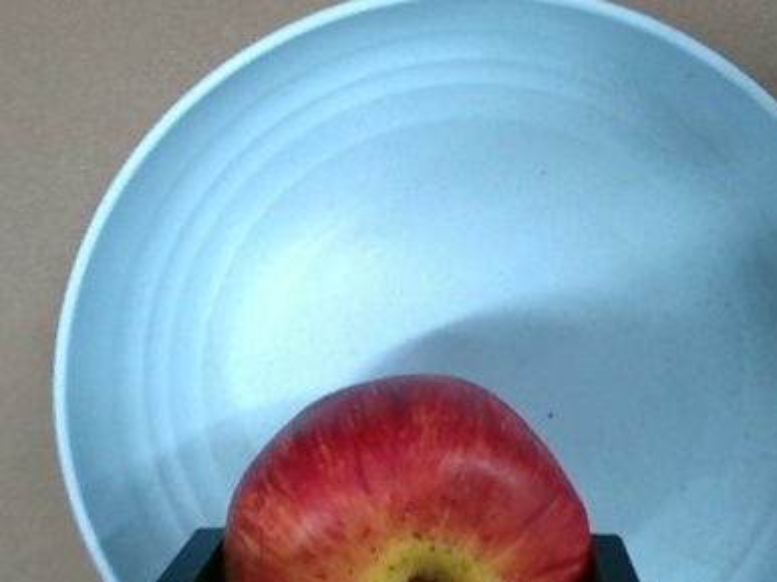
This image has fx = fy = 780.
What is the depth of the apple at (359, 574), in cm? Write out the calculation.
Physical size ≈ 6.4 cm
Opposite edges: (224, 574), (584, 574)
Apparent size = 584 − 224 = 360 px
Depth = focal length × physical size ÷ apparent size = 780 × 6.4 ÷ 360 = 13.9 cm
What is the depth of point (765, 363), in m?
0.20
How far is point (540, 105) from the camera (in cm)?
18.8
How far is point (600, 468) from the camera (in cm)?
20.9
